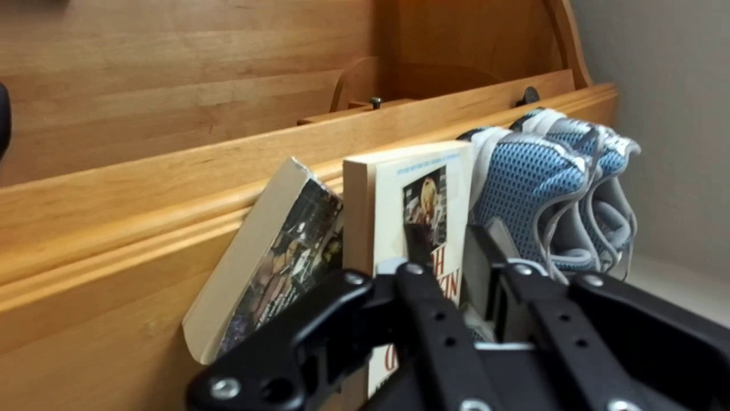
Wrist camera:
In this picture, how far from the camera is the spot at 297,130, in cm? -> That's 30.2 cm.
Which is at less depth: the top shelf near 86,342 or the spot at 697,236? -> The top shelf near 86,342 sits closer.
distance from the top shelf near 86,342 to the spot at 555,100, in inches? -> It's about 19.4 in.
